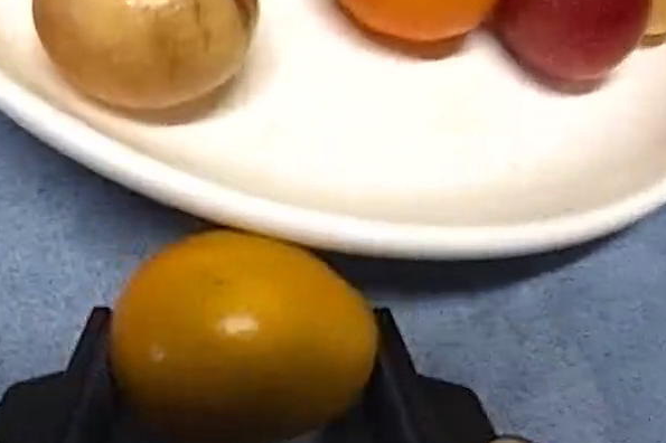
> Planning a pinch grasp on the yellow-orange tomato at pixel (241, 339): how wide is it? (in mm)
~41 millimeters.
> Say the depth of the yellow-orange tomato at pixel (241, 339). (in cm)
~9.3 centimeters.
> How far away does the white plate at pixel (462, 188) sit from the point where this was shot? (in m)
~0.145 meters.
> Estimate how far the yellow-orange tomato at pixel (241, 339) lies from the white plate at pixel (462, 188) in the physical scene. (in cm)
~7.4 centimeters.
